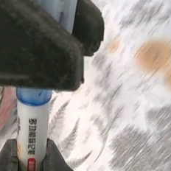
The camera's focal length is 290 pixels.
Operator: What's the depth of the white-barrelled pen @ 32,143 in this frame in centimeters? No need to be exact.
Robot: 11
Operator: Is the surface at 124,89 nearer the camera than the surface at 5,1, or is it the reverse?
Robot: surface at 5,1
Operator: Which lies at a shorter distance from the camera: the surface at 71,7 or the surface at 65,114?
Robot: surface at 71,7
Operator: Along the viewing direction, how far away is the surface at 156,31 in centimeters? No need to be exact.
Robot: 34
